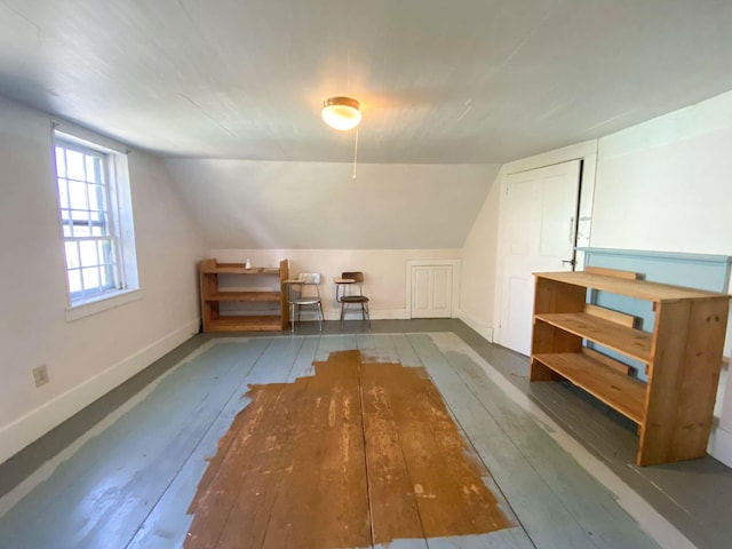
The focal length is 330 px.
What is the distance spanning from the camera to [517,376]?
2.88 metres

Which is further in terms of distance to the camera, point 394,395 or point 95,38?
point 394,395

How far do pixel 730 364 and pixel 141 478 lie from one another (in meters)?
3.15

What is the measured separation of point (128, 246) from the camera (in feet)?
9.69

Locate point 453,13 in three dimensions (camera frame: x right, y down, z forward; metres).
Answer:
(0.30, -0.89, 1.13)

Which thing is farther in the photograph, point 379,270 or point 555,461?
point 379,270

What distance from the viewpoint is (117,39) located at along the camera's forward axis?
128cm

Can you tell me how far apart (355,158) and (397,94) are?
1561 mm

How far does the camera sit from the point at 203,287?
4.13 metres

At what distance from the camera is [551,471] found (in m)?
1.74

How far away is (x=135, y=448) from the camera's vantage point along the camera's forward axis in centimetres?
192

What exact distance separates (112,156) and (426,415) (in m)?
3.31

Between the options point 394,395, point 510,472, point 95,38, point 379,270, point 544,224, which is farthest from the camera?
point 379,270

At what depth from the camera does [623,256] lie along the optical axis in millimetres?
2389

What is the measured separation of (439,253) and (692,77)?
3245 millimetres

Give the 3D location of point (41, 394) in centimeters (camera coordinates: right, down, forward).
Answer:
(-204, 75, 208)

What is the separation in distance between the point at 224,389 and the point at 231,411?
14.9 inches

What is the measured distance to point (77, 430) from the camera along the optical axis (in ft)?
6.86

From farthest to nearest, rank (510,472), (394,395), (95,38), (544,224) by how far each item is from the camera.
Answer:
(544,224)
(394,395)
(510,472)
(95,38)

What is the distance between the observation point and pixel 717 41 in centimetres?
130

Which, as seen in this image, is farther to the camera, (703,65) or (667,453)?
(667,453)

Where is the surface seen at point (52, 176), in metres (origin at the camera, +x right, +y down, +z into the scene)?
(-2.07, -0.65, 2.19)

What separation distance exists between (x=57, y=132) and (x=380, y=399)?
296 cm
